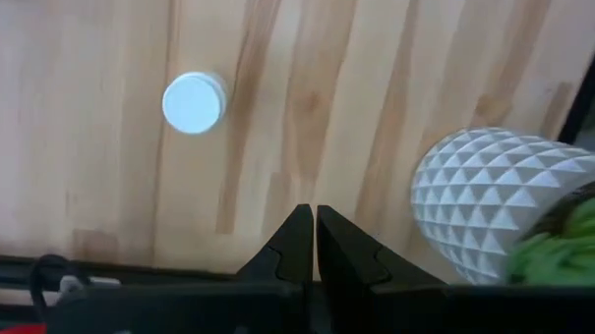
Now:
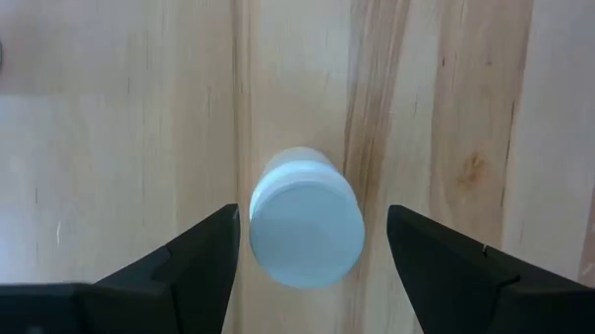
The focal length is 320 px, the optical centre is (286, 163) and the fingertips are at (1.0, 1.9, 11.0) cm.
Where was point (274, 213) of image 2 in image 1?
[175, 95]
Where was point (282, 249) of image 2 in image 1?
[177, 111]
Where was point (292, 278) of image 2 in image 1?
[181, 128]
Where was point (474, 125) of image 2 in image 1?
[315, 75]
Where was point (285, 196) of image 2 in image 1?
[181, 87]
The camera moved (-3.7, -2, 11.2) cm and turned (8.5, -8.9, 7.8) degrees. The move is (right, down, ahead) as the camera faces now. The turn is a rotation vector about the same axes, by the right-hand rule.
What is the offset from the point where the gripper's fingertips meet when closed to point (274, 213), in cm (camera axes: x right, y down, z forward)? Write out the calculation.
Same point in image 1: (175, 95)
Lens distortion: small
With the camera's turn undone = (175, 95) rotated by (-8.5, 8.9, -7.8) degrees = (225, 157)
Shift in y = 157 − 213 = -56 px
Pixels from centre = 157 − 163 = -6 px
Depth = (focal length × move down − pixels from centre × move ahead) / shift = (320 × (-2) − (-6) × 11.2) / (-56) = (-640 − (-67.2)) / (-56) = -572.8 / (-56) = 10.2 cm
Right of the camera = (x − centre x) × depth / focal length = (274 − 286) × 10.2 / 320 = -0.4 cm
Down from the camera = (y − centre y) × depth / focal length = (213 − 163) × 10.2 / 320 = 1.6 cm
Offset = (right, down, depth) − fingertips = (-0.4, 1.6, 10.2) − (1.0, 1.9, 11.0) = (-1.4, -0.3, -0.8) cm
Is that point where the fingertips would close? yes
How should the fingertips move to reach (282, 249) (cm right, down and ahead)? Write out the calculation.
Same point in image 1: (177, 111)
Lens distortion: small
With the camera's turn undone = (177, 111) rotated by (-8.5, 8.9, -7.8) degrees = (228, 171)
Shift in y = 171 − 249 = -78 px
Pixels from centre = 171 − 163 = 8 px
Depth = (focal length × move down − pixels from centre × move ahead) / shift = (320 × (-2) − 8 × 11.2) / (-78) = (-640 − 89.6) / (-78) = -729.6 / (-78) = 9.4 cm
Right of the camera = (x − centre x) × depth / focal length = (282 − 286) × 9.4 / 320 = -0.1 cm
Down from the camera = (y − centre y) × depth / focal length = (249 − 163) × 9.4 / 320 = 2.5 cm
Offset = (right, down, depth) − fingertips = (-0.1, 2.5, 9.4) − (1.0, 1.9, 11.0) = (-1.1, 0.6, -1.6) cm
Is that point where the fingertips would close? yes
